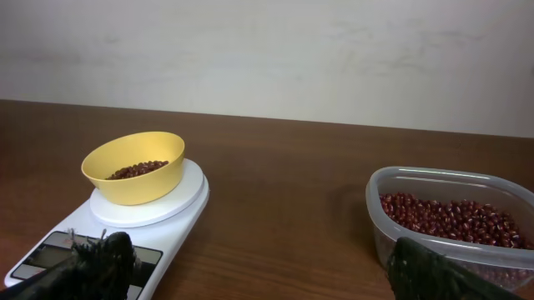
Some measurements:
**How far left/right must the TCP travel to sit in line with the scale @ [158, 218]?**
Left: 122 millimetres

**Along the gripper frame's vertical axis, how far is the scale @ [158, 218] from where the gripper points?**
Down: 129 millimetres

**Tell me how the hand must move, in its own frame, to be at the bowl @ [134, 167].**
Left: 185 millimetres / down: 109 millimetres / forward: 263 millimetres

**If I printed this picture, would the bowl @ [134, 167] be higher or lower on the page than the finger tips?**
Higher

